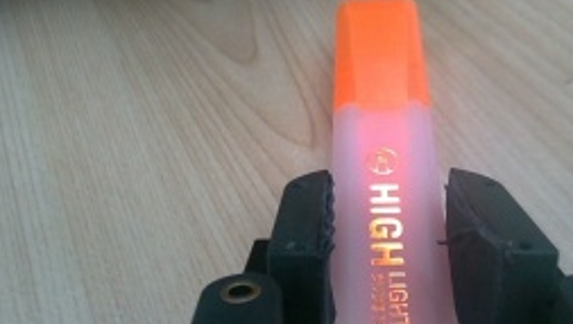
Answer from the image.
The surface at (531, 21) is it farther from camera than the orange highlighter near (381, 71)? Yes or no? Yes
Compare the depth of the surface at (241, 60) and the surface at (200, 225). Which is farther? The surface at (241, 60) is the farther one.
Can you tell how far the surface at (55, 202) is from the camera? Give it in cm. Roughly 14.2 cm from the viewpoint.
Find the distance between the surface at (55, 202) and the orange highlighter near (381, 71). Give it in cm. Looks like 9.5 cm.
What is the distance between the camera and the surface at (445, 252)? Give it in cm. The surface at (445, 252) sits about 8.5 cm away.
